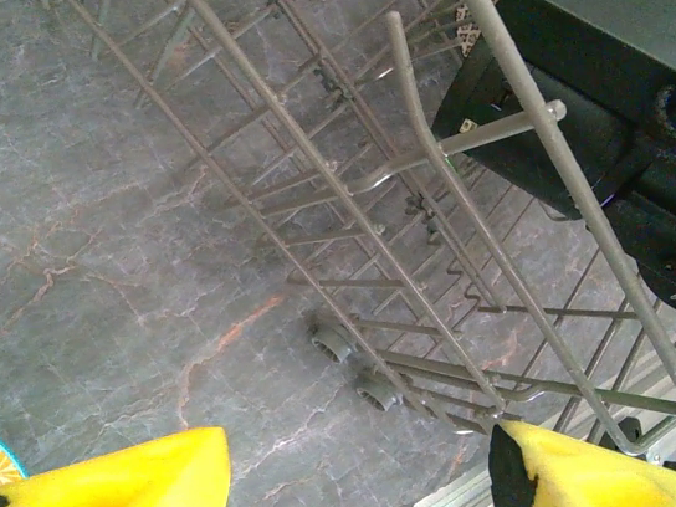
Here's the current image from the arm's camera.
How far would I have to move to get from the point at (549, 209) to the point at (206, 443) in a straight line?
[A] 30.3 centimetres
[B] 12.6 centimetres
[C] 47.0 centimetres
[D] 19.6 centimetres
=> [C] 47.0 centimetres
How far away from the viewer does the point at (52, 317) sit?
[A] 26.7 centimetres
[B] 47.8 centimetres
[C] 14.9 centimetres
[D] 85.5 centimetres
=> [A] 26.7 centimetres
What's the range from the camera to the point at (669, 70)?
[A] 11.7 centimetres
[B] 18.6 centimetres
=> [A] 11.7 centimetres
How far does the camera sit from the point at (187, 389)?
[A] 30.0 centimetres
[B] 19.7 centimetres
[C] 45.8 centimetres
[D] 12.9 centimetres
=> [A] 30.0 centimetres
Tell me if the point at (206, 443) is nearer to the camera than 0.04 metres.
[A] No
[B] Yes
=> [A] No
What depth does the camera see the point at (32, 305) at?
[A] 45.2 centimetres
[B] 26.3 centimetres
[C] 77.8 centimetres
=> [B] 26.3 centimetres
